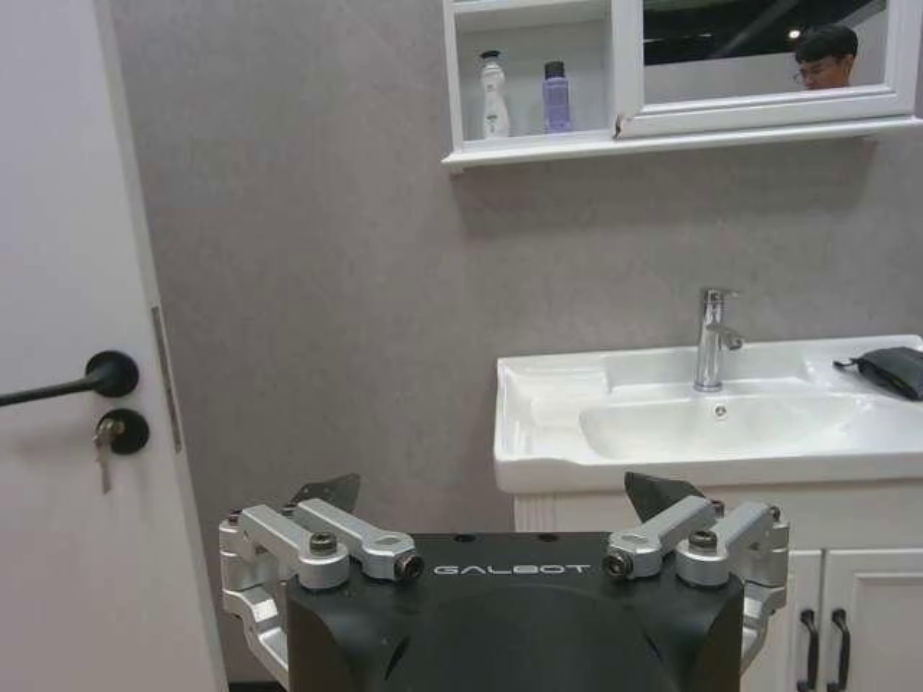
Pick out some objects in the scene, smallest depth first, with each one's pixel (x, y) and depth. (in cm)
- silver key: [107, 430], 59.9 cm
- white door: [100, 593], 64.9 cm
- white vanity cabinet: [857, 552], 70.2 cm
- white door: [879, 594], 71.3 cm
- white door: [782, 663], 73.8 cm
- white vanity cabinet: [645, 75], 95.8 cm
- purple bottle: [555, 87], 97.2 cm
- white bottle: [496, 124], 98.1 cm
- white sink: [782, 413], 100.6 cm
- silver faucet: [714, 336], 103.0 cm

